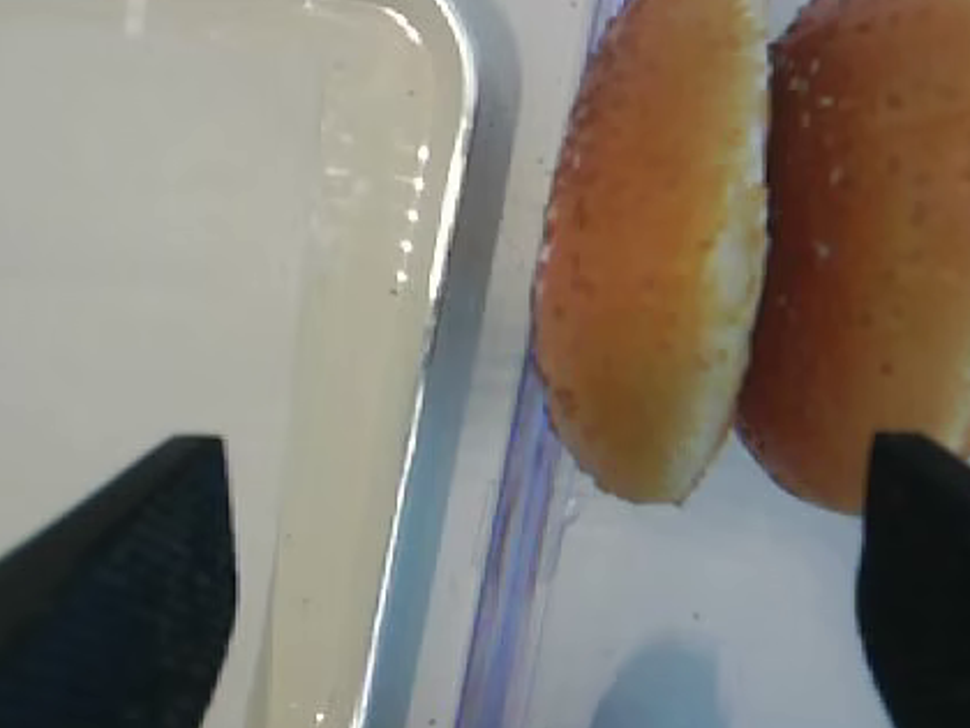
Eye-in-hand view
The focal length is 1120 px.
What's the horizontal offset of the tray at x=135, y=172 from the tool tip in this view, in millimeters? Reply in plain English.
The horizontal offset in the image from the tool tip to the tray at x=135, y=172 is 89 mm left.
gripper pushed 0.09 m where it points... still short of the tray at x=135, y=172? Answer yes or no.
Yes
